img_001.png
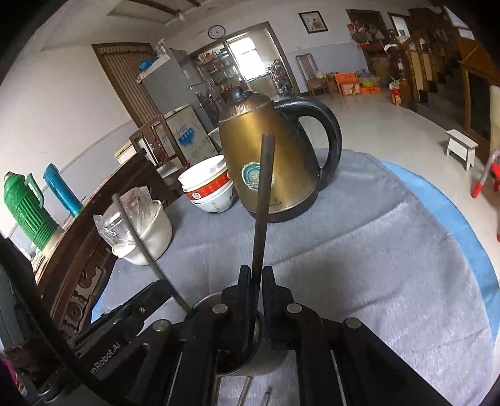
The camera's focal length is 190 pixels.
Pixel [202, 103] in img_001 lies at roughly 8 ft from the camera.
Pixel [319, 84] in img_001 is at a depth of 10 ft.
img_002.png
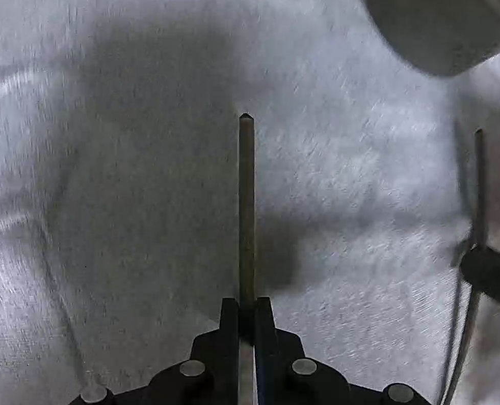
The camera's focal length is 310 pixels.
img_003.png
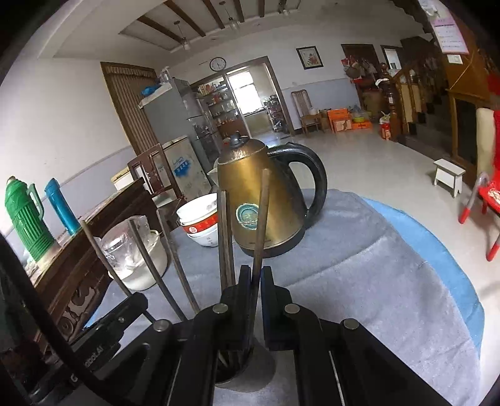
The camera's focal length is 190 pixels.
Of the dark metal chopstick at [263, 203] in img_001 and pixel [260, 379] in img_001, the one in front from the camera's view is the dark metal chopstick at [263, 203] in img_001.
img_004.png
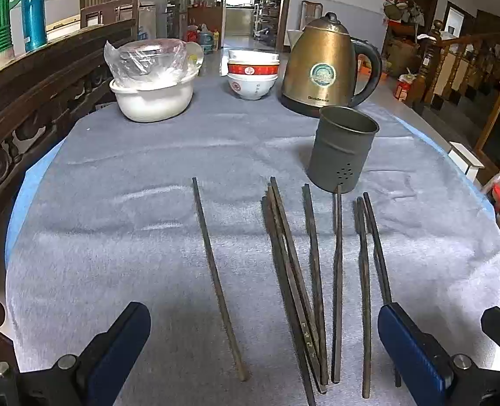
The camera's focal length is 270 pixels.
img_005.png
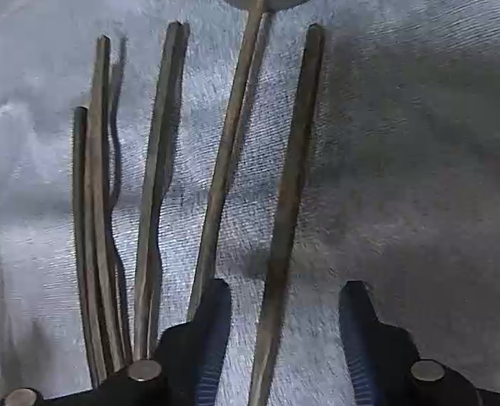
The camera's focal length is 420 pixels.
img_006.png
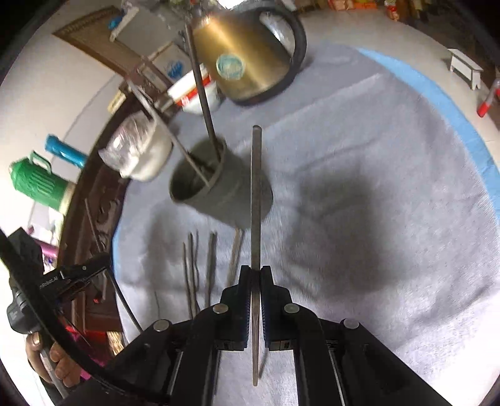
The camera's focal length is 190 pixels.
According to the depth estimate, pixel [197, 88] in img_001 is 7 ft from the camera.
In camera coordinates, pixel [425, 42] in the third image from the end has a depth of 7 ft.
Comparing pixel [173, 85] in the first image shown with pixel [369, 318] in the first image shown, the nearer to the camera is pixel [369, 318] in the first image shown.
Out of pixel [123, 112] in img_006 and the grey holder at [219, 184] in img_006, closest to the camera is the grey holder at [219, 184] in img_006.
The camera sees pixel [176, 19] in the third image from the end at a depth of 9 ft.
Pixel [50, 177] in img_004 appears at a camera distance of 1 ft.
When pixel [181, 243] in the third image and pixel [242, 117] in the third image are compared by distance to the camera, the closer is pixel [181, 243] in the third image.
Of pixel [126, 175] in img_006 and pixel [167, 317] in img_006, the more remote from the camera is pixel [126, 175] in img_006.
